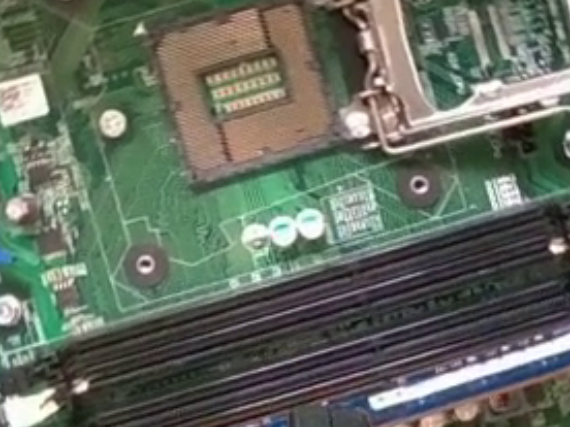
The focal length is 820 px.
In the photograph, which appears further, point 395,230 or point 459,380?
point 395,230

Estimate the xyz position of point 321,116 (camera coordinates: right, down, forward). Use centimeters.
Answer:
(0.9, -2.5, 21.3)

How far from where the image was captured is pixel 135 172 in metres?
0.22

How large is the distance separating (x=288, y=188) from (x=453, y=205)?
44 millimetres

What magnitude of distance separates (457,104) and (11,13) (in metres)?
0.12

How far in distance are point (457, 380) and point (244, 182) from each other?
0.240 feet

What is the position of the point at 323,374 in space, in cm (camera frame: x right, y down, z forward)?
(1.0, 4.2, 21.4)

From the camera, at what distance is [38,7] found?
8.38 inches

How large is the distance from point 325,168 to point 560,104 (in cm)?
6.4

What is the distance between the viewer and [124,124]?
21.2 cm

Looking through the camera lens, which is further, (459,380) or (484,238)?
(484,238)

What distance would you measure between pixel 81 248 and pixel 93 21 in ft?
0.20

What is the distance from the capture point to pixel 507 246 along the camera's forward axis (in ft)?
0.70

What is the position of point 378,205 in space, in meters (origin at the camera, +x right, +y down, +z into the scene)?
(0.025, -0.002, 0.217)

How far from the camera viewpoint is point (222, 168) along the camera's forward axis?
8.36 inches

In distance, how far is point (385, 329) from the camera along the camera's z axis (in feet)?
0.70

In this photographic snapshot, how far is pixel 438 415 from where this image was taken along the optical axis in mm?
207

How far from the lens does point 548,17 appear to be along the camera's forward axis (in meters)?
0.21

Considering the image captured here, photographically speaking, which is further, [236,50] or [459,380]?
[236,50]

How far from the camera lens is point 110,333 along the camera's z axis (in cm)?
21.2

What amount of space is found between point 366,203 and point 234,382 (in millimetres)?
58
